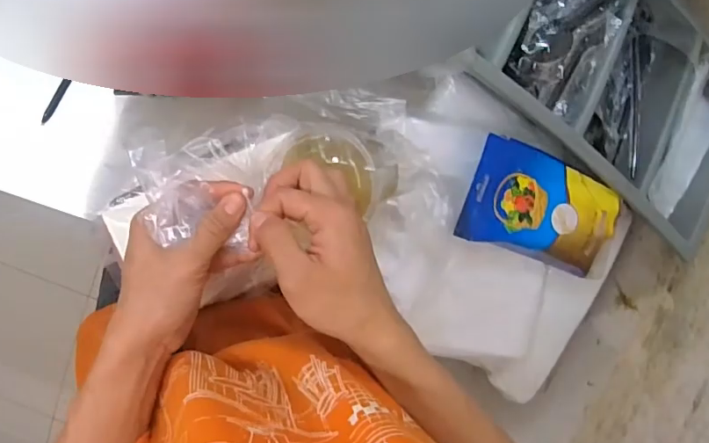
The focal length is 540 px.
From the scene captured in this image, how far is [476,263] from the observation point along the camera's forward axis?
586mm

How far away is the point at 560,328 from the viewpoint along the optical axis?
0.628m

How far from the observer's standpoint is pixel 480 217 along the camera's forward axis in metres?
0.542

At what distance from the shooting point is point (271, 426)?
11.49 inches

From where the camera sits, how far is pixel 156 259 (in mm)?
323

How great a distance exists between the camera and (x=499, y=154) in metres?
0.532

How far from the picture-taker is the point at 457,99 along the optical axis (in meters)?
0.557

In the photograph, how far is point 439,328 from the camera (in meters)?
0.580

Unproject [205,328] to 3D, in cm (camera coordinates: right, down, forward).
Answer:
(-12.6, 9.0, 43.7)

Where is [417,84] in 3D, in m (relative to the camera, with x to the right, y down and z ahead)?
(0.072, -0.151, 0.577)

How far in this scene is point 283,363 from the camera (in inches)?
13.91
